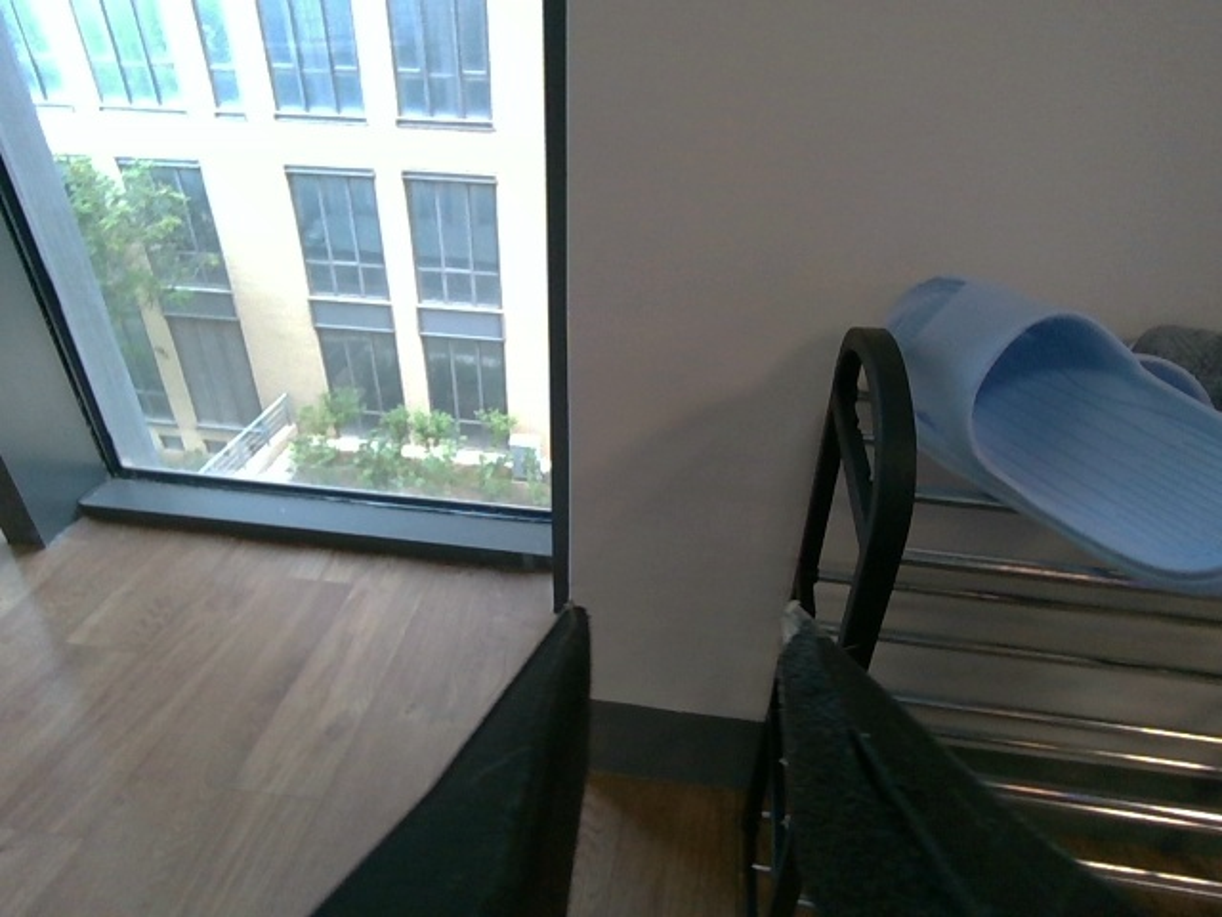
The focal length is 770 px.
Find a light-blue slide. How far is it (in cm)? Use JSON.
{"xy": [1096, 440], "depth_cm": 38.0}
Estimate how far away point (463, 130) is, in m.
0.822
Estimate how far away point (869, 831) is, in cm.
7.1
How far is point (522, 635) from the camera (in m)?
0.976
